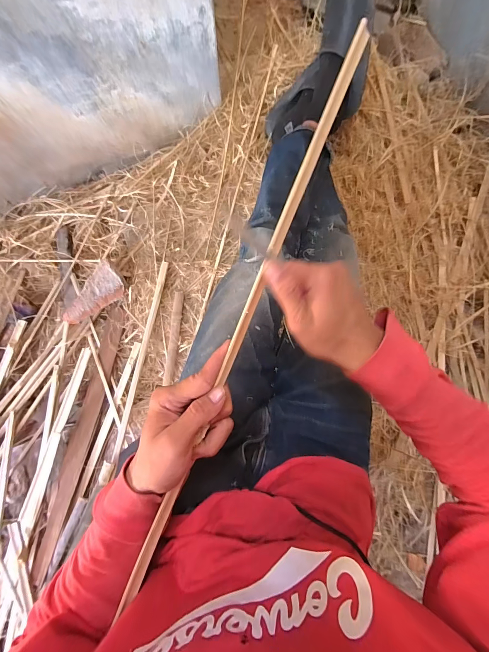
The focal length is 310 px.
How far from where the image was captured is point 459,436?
0.299m

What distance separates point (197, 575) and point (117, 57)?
0.889 meters

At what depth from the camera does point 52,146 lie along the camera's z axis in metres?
0.770

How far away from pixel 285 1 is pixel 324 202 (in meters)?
0.791

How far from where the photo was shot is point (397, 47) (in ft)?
2.882

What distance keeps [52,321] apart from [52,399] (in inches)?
8.47

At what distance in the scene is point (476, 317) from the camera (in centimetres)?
77.6

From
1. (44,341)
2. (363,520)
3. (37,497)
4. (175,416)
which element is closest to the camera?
(175,416)

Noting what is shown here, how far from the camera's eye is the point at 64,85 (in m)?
0.637

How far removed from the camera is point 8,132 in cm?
69.7

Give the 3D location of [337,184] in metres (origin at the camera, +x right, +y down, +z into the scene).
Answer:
(0.248, -0.376, 0.816)

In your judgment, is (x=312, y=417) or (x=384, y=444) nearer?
(x=312, y=417)

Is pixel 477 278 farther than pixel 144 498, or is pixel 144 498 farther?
pixel 477 278

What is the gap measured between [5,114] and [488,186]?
116.8cm

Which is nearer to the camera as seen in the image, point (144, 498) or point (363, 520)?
point (144, 498)

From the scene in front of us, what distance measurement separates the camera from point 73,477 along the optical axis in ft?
2.464

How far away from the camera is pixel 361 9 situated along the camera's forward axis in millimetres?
630

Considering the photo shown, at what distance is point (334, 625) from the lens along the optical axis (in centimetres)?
28.4

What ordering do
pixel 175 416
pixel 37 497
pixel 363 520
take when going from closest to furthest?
pixel 175 416, pixel 363 520, pixel 37 497

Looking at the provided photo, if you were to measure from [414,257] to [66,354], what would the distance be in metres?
0.964

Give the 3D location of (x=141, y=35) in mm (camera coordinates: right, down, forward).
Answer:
(-200, -566, 599)

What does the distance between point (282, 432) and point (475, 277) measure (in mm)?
682

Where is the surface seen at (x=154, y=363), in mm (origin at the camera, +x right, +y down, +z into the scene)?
(-241, 99, 822)
